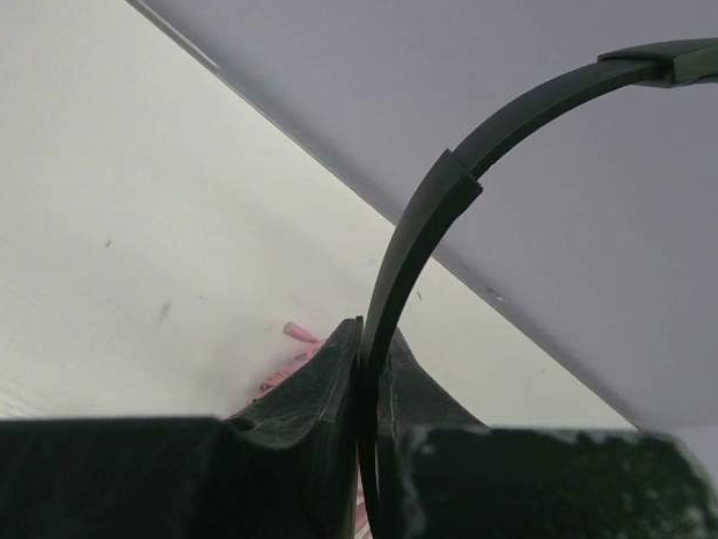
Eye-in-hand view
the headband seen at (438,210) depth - 3.7 in
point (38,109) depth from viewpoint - 17.8 in
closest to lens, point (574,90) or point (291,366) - point (574,90)
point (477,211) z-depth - 25.2 in
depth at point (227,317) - 19.4 in
